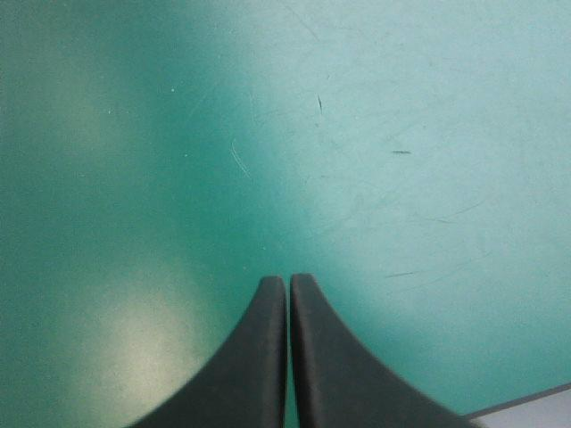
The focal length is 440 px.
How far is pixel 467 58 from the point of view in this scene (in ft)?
0.768

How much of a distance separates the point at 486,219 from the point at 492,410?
8.7 cm

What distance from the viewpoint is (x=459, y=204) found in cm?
22.0

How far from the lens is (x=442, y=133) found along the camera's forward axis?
22.8cm

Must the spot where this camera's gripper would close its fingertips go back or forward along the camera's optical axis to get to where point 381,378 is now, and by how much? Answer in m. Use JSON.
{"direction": "back", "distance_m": 0.050}

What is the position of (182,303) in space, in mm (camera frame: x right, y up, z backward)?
(-51, -57, -227)

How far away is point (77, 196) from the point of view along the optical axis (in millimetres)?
244

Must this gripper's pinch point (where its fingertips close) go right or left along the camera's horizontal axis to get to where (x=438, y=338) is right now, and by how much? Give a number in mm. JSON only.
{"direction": "right", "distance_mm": 72}

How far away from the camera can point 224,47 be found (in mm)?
251

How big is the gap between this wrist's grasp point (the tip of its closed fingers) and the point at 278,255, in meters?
0.106

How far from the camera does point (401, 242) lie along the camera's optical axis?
220 millimetres

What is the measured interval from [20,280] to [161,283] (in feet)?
0.256

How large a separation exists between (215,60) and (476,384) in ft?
0.695

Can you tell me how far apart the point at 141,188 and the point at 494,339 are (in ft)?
0.629

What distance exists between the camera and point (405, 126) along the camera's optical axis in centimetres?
23.1

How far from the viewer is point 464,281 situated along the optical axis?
21.3cm

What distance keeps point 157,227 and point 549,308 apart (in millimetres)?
195

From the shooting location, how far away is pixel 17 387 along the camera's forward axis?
0.750ft

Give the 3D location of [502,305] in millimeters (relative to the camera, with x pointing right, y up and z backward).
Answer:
(103, -53, -209)

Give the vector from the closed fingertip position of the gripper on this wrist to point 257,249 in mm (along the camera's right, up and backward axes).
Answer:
(-14, 2, -107)

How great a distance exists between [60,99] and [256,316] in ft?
0.719

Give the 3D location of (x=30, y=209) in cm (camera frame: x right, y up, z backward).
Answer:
(-13.8, -0.9, -24.6)
